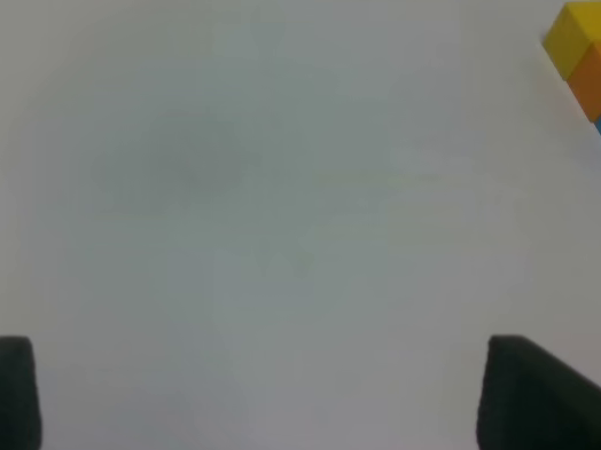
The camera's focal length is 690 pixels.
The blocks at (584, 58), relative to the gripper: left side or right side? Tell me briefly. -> The blocks at (584, 58) lies to the gripper's right.
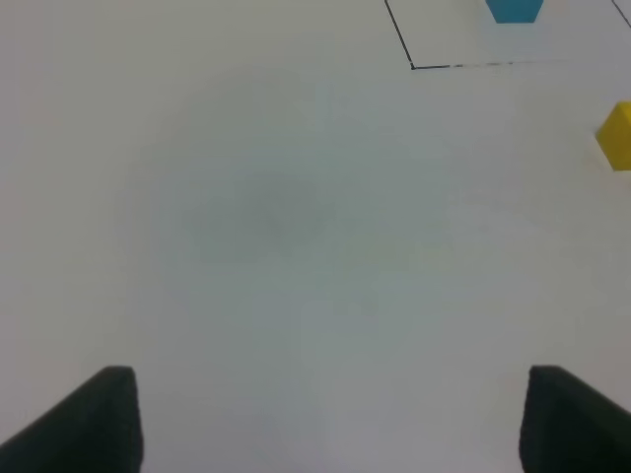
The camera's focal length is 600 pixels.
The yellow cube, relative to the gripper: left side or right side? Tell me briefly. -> The yellow cube lies to the gripper's right.
